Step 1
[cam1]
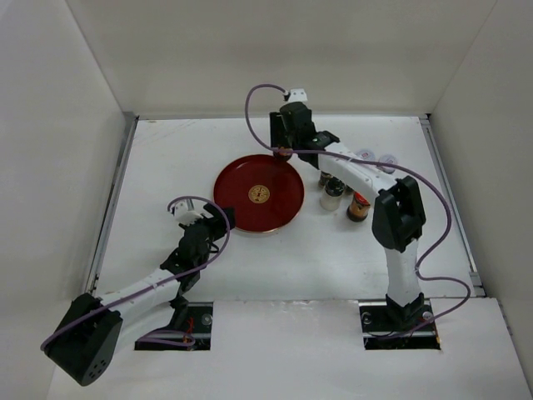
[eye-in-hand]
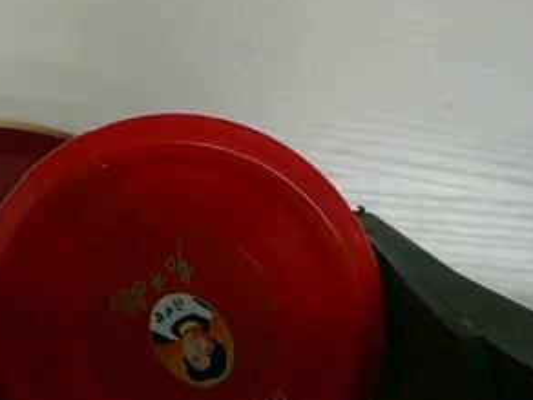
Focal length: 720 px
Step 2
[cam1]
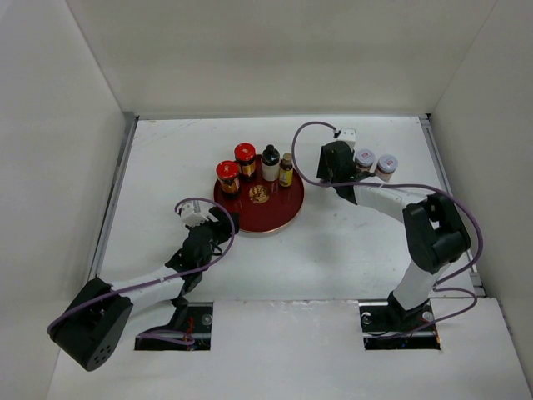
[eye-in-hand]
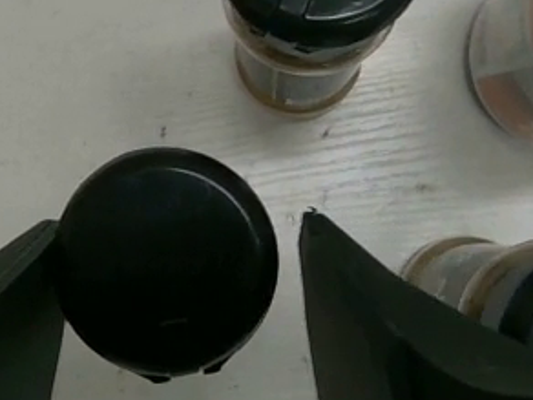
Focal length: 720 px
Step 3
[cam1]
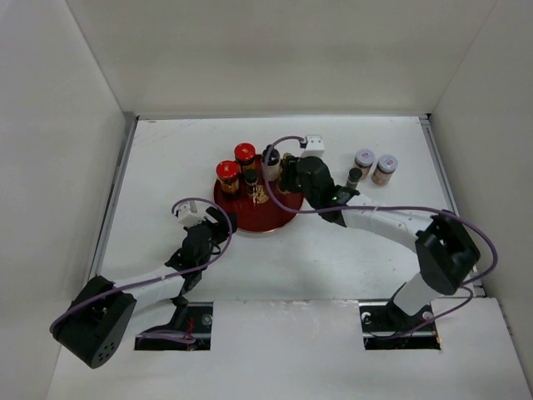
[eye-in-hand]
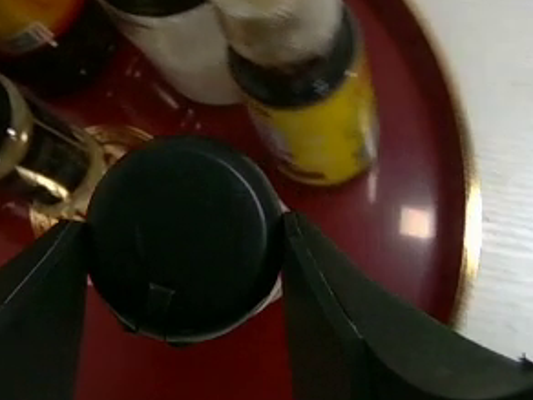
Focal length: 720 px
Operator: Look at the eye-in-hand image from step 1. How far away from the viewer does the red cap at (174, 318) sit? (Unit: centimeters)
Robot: The depth is 11.0 cm.
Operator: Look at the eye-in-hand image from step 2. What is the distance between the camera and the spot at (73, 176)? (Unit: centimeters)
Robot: Its depth is about 23.3 cm.
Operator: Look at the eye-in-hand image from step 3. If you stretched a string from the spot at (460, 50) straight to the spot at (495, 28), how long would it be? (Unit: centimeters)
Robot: The distance is about 1.7 cm.
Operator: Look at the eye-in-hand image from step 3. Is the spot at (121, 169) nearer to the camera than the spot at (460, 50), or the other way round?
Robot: The spot at (121, 169) is in front.
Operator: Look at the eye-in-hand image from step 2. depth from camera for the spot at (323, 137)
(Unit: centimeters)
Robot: About 23.5 cm.
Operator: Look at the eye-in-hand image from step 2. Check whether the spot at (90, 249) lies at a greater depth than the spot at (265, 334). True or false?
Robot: false
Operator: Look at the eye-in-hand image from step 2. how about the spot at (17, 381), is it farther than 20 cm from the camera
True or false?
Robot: false
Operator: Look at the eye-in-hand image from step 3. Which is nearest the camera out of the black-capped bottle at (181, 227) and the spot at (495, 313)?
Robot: the black-capped bottle at (181, 227)
